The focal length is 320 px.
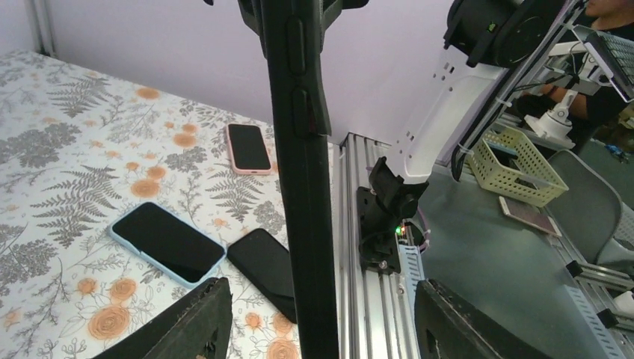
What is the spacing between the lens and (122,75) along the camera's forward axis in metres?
0.765

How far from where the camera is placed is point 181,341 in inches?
2.52

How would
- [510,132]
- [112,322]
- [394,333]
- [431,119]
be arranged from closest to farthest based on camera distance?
[112,322] → [431,119] → [394,333] → [510,132]

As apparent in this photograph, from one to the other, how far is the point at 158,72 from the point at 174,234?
47.8 cm

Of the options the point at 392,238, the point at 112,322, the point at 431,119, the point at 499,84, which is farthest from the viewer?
the point at 499,84

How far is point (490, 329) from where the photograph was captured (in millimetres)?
62

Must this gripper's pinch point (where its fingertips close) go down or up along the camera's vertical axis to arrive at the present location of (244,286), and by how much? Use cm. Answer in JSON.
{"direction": "down", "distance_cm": 11.5}

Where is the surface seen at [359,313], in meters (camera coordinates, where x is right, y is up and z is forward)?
(0.061, -0.198, 0.472)

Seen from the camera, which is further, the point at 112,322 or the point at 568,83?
the point at 568,83

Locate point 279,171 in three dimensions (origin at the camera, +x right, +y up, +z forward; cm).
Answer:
(-0.9, 0.2, 7.8)

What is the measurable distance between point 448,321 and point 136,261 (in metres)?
0.453

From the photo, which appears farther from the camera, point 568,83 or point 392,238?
point 568,83

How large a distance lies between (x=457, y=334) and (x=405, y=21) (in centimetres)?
72.3

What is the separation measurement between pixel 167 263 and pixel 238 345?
141mm

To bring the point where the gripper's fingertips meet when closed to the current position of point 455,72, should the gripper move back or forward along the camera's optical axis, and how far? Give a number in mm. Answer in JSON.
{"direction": "forward", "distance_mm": 297}

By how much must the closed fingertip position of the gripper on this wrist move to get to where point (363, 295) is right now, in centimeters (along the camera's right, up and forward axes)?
(6.9, -14.7, 40.8)

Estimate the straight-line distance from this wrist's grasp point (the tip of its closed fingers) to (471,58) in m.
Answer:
0.367

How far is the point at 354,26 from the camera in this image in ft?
2.240

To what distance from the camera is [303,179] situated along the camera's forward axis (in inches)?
3.03

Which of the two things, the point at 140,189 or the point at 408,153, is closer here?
the point at 408,153

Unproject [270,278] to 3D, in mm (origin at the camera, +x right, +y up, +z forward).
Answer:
(-68, -142, 459)

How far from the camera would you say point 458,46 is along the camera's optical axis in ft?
1.268

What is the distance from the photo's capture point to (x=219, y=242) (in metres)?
0.488

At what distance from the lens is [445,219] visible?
0.707m

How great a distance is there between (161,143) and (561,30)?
0.786 meters

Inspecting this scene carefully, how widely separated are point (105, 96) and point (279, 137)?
2.401ft

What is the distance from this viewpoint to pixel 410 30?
0.684 metres
